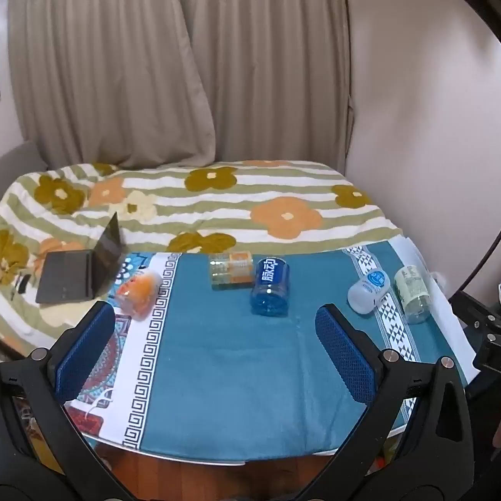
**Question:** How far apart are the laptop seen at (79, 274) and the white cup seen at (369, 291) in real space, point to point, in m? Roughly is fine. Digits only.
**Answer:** 0.85

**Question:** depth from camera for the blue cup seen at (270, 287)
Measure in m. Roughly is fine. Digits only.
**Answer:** 0.36

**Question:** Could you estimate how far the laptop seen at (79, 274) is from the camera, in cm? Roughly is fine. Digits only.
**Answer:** 74

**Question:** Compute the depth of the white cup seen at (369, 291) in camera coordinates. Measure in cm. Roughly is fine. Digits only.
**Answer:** 33

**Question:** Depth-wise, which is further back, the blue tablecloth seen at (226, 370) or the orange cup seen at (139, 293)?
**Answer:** orange cup

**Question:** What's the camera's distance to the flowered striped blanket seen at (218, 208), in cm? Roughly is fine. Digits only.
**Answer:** 99

